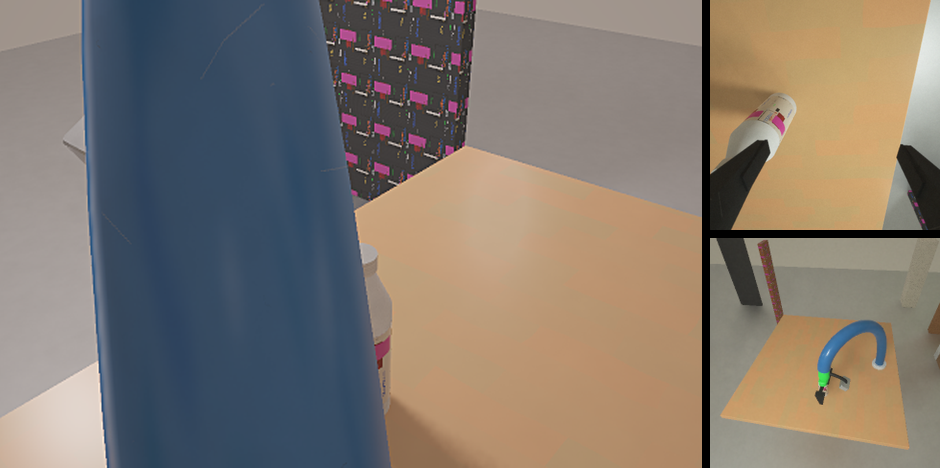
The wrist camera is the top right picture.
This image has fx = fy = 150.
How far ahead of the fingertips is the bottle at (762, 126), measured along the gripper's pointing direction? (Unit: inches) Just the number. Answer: 1.8
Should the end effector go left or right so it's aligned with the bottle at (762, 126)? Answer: left
